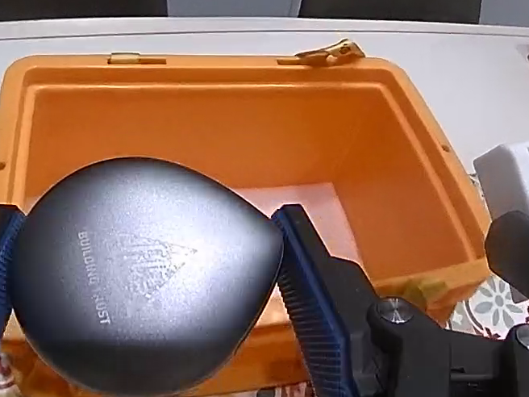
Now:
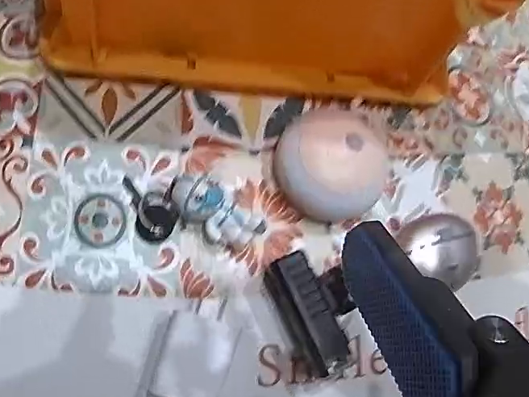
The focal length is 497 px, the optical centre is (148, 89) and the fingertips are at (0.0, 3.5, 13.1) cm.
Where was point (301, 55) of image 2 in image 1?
[267, 352]
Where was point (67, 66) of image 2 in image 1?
out of view
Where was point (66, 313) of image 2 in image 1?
out of view
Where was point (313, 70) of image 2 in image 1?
[280, 363]
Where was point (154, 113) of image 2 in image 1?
out of view
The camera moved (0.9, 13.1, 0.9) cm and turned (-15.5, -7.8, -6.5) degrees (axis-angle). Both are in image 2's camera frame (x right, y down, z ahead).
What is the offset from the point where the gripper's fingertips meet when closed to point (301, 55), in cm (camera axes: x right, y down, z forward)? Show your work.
Same point in image 1: (267, 352)
Lens distortion: too large to triangulate
Depth: about 30.9 cm
Right of the camera: about 9.8 cm
Down from the camera: about -2.2 cm
Offset = (right, down, depth) - fingertips = (9.8, -2.2, 30.9) - (0.0, 3.5, 13.1) = (9.8, -5.7, 17.8) cm
Would closing now pinch that exact spot? no
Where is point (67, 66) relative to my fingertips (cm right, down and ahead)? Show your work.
Same point in image 1: out of view, so can't triangulate
Depth: about 31.6 cm
Right of the camera = (x - centre x) * depth / focal length = (67 - 148) * 31.6 / 497 = -5.2 cm
Down from the camera = (y - centre y) * depth / focal length = (66 - 89) * 31.6 / 497 = -1.5 cm
Offset = (right, down, depth) - fingertips = (-5.2, -1.5, 31.6) - (0.0, 3.5, 13.1) = (-5.2, -5.0, 18.5) cm
Would closing now pinch that exact spot? no
